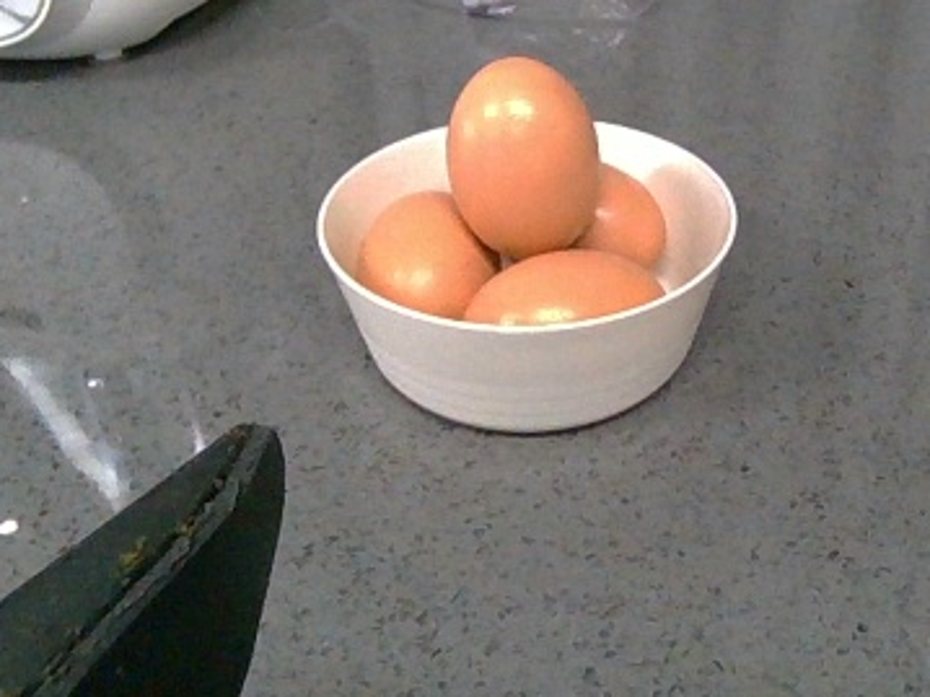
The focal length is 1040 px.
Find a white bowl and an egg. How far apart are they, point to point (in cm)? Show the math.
White bowl: pixel (560, 377), depth ≈ 26.0 cm
Egg: pixel (521, 148), depth ≈ 28.1 cm
Difference in the image plane ≈ 6.0 cm
Depth difference = 28.1 - 26.0 = 2.1 cm
Distance = sqrt(difference in the image plane^2 + depth difference^2) = sqrt(6.0^2 + 2.1^2) = 6.4 cm
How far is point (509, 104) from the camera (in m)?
0.283
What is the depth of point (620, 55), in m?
0.532
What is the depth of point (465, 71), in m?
0.511
